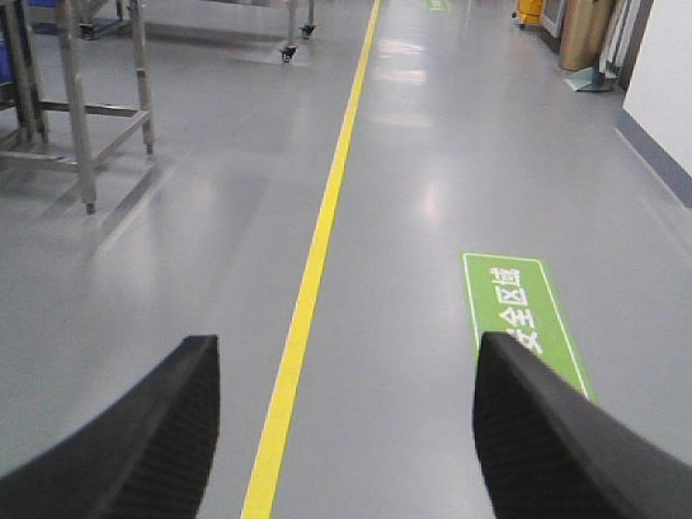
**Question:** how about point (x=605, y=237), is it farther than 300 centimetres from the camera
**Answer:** No.

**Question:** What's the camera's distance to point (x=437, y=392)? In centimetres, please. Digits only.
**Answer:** 159.1

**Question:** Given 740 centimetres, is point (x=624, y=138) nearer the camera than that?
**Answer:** Yes.

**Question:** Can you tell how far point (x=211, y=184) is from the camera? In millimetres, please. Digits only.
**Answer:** 2514

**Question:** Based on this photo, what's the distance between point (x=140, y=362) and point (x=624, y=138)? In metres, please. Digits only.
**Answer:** 2.785

